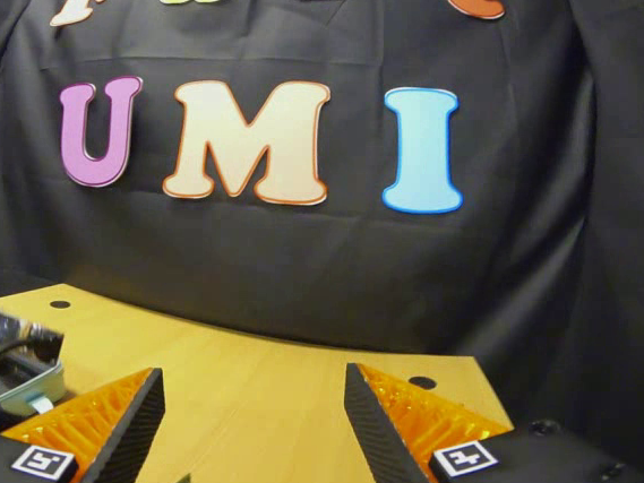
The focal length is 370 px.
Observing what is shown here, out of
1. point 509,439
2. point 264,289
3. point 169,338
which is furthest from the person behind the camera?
point 264,289

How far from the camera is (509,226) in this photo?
740 mm

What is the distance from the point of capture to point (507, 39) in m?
0.694

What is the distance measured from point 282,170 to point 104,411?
703mm

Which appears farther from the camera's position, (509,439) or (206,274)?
(206,274)

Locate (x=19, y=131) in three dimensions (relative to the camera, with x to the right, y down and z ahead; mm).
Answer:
(-890, -360, 750)

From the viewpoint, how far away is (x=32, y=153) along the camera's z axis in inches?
29.94

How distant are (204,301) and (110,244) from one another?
0.959 feet

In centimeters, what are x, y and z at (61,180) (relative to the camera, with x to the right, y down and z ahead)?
(-68.8, -17.5, 76.9)

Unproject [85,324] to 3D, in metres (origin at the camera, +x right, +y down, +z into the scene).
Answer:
(-0.509, 0.223, 0.656)

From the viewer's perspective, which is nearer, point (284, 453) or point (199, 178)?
point (284, 453)

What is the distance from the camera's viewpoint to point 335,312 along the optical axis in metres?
0.788

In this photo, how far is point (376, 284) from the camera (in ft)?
2.538

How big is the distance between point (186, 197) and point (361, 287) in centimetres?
45.4

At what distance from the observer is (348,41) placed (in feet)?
2.399

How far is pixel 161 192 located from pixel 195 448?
625mm

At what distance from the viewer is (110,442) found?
0.081m

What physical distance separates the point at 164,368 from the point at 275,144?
0.568m

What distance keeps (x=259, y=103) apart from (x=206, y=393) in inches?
26.73

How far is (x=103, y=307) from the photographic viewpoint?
2.507 feet

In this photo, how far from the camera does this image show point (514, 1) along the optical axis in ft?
2.218

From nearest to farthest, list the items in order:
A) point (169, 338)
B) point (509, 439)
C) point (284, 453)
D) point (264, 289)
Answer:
point (509, 439), point (284, 453), point (169, 338), point (264, 289)

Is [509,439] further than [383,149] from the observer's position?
No
